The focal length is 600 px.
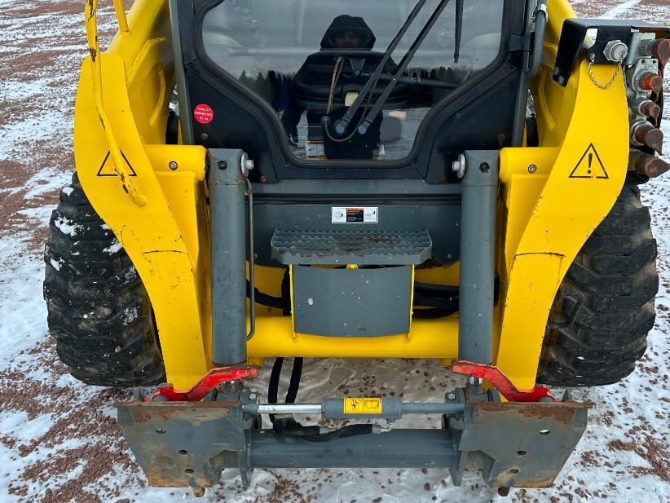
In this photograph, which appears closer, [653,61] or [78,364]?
[653,61]

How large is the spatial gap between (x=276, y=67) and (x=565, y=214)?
1.26 meters

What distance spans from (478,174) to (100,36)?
12062mm

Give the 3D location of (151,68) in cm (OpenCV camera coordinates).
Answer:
(-77, -77, 255)

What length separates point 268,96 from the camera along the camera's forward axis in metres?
2.45

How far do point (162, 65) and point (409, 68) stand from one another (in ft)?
3.71

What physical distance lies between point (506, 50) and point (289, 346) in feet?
4.85

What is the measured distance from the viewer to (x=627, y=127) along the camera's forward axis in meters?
2.13

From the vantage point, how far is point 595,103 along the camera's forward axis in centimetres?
213

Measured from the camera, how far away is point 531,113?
10.4 feet

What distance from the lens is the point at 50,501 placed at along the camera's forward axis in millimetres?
2545

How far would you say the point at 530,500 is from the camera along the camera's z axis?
8.17 feet

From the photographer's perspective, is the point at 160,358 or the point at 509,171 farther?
the point at 160,358

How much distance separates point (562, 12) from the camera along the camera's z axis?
9.31 feet

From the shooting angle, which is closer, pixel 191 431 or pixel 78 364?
pixel 191 431

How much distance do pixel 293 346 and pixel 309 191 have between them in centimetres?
66

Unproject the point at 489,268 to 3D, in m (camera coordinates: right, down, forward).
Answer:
(0.60, 0.07, 2.31)

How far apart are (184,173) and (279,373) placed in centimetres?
119

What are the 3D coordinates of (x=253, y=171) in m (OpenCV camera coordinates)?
(-0.34, -0.33, 2.50)

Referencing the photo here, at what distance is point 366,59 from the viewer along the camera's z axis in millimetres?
2380

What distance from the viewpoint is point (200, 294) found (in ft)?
8.21
